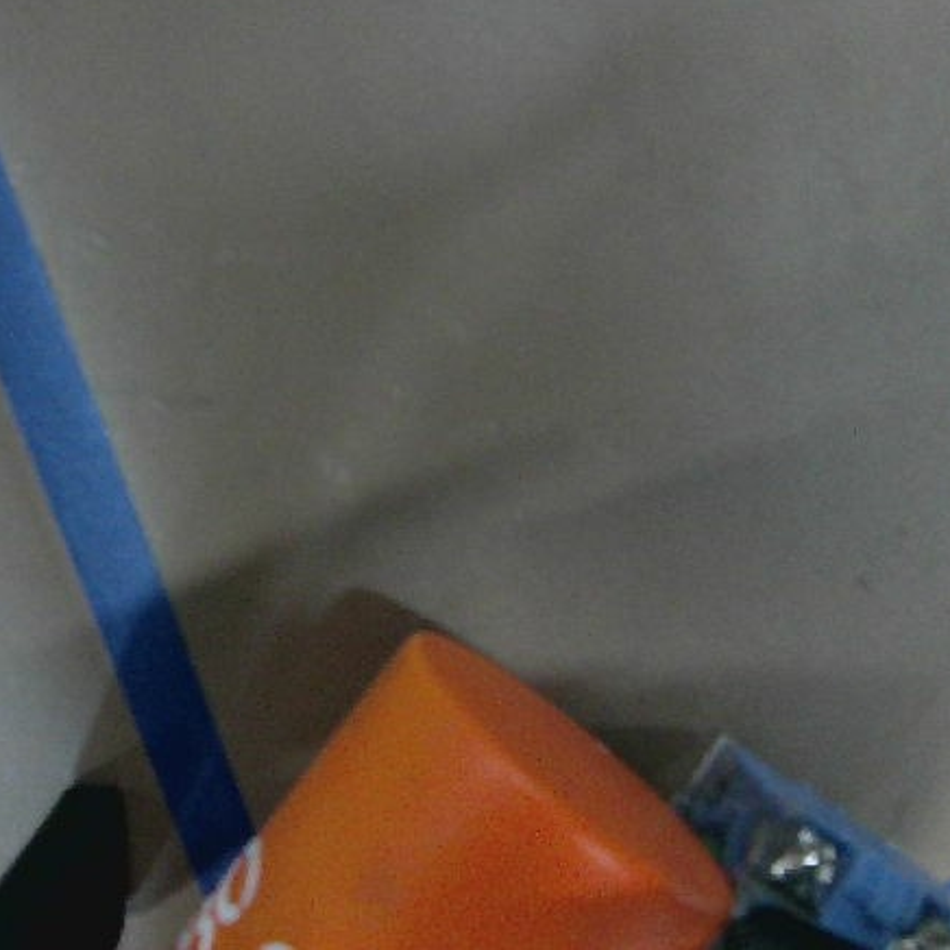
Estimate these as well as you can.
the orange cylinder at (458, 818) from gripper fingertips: 6.2 cm.
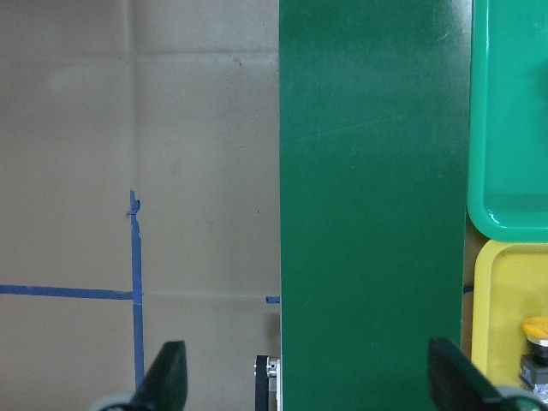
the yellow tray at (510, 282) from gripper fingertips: 30.9 cm.
